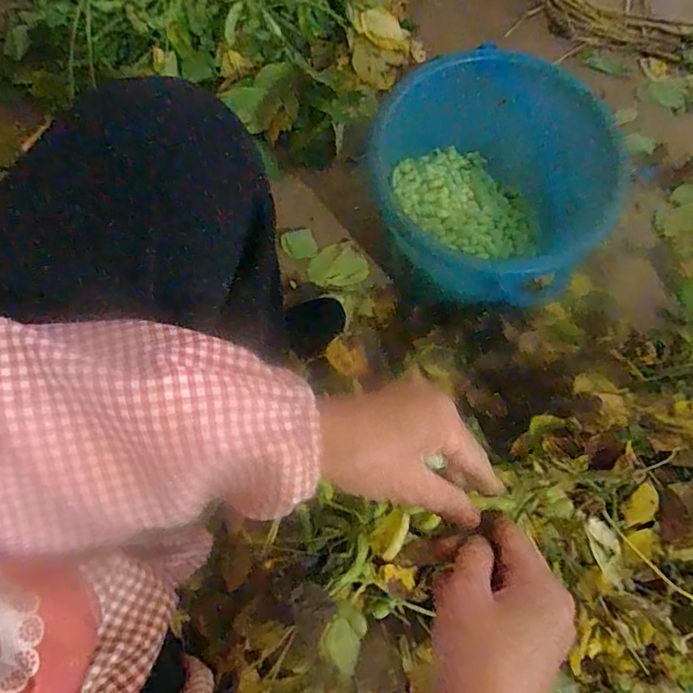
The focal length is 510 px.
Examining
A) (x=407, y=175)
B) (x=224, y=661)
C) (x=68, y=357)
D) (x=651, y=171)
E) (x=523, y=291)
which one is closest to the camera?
(x=68, y=357)

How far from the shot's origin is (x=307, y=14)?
739 millimetres

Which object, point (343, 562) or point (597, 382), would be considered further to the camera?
point (597, 382)

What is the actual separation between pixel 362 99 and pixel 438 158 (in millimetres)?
188

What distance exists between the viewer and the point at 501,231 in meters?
0.63

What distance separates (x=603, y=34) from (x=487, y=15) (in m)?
0.19

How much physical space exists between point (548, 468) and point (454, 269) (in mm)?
219

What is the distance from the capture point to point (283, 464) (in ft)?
0.76

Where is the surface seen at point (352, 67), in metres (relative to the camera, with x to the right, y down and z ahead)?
(0.009, -0.419, 0.772)

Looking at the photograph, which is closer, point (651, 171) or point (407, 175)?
point (407, 175)

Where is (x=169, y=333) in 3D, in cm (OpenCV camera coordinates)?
(-8.7, -0.6, 25.4)

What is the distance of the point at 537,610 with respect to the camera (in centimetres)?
24.5

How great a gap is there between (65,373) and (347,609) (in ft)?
1.13

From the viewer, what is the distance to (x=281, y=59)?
0.73m

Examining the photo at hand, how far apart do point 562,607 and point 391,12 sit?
0.85 m

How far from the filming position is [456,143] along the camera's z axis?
0.64 metres

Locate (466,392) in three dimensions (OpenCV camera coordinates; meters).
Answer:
(0.138, 0.053, 0.593)

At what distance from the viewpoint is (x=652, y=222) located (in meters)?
0.74

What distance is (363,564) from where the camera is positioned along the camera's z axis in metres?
0.45

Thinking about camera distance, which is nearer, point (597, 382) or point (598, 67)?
point (597, 382)

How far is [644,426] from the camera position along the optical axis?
1.657 ft

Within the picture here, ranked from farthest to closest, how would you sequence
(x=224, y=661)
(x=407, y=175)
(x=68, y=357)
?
(x=407, y=175) → (x=224, y=661) → (x=68, y=357)

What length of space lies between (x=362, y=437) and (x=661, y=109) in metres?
0.83
